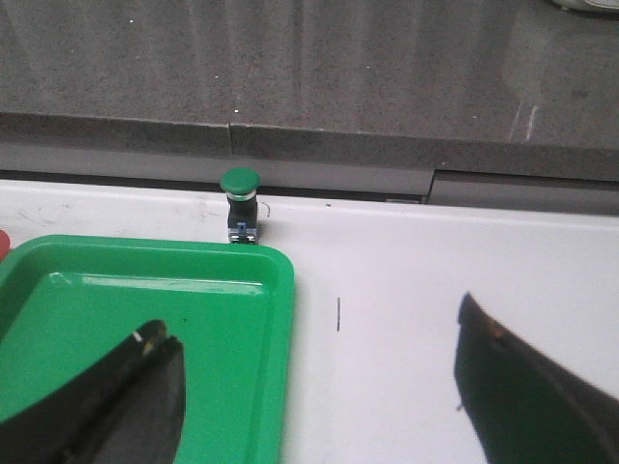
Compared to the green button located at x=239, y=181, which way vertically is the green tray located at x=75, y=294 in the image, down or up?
down

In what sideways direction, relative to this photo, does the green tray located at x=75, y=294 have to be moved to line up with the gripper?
right

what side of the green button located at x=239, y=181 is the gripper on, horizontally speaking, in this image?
right

